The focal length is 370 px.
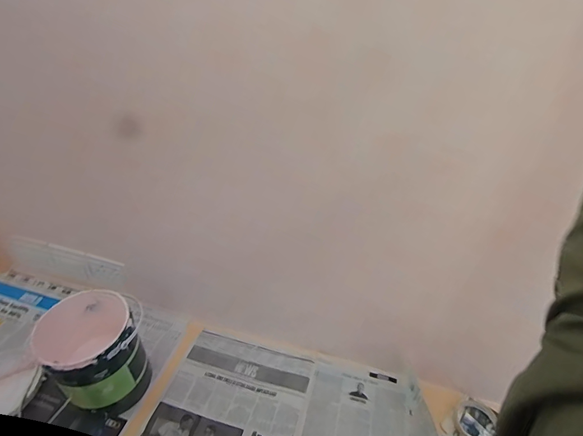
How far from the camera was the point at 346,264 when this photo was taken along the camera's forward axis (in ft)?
2.655

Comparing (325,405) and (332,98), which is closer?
(332,98)

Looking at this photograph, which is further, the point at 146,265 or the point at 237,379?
the point at 146,265

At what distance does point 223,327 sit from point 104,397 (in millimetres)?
291

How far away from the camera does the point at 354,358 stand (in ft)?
2.859

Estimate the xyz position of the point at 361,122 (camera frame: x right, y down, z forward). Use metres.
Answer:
(0.134, -0.182, 0.702)

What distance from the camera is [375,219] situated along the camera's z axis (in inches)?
30.87

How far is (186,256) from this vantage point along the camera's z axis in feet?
2.899

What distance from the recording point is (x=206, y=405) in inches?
30.89

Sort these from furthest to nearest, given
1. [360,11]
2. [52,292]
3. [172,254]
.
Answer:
[52,292] > [172,254] > [360,11]

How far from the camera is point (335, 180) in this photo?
0.753 meters

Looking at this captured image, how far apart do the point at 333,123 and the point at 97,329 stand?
2.211 ft

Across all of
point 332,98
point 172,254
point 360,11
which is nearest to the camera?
point 360,11

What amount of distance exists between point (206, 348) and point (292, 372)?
0.213m

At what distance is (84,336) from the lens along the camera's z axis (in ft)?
2.603

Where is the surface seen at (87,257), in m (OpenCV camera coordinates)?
(-0.537, 0.104, 0.966)

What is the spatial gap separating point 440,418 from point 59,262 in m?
1.036

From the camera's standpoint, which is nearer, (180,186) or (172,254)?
(180,186)

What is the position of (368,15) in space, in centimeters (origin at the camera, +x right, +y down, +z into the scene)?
(12.3, -32.6, 58.8)

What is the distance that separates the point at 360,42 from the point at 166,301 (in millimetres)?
762

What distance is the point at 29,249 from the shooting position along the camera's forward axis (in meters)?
1.032

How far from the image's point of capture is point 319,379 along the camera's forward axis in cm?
83.2

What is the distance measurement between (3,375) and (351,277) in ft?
2.625
